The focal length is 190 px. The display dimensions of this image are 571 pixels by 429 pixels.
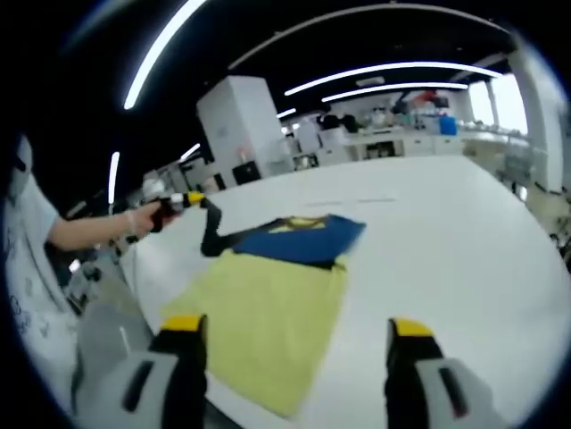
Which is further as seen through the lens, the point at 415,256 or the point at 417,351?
the point at 415,256

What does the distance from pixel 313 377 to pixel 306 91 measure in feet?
22.002

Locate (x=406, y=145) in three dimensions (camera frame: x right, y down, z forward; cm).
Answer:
(136.3, -104.4, 180.3)

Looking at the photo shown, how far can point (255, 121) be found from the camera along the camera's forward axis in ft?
8.793

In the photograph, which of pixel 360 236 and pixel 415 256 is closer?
pixel 415 256

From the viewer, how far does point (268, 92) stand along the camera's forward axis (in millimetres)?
2900

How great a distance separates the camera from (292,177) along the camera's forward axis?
3.796 feet

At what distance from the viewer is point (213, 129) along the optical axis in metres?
2.755

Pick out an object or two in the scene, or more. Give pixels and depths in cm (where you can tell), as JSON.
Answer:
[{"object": "tabletop", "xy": [447, 240], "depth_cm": 26.5}, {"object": "dark sleeve", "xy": [212, 235]}, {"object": "yellow template", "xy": [268, 318], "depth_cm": 26.0}, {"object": "garment", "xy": [298, 239], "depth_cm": 43.4}]

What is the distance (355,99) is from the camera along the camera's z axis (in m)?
5.333

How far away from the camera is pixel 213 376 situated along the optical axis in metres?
0.183

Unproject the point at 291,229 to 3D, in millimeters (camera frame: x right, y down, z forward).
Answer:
(-7, -5, 498)

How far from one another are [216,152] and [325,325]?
3.508 m

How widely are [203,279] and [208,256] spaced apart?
0.127 meters

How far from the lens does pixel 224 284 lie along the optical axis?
370 millimetres

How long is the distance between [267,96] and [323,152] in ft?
6.038

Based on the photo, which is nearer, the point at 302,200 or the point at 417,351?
the point at 417,351

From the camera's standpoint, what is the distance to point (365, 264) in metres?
0.300
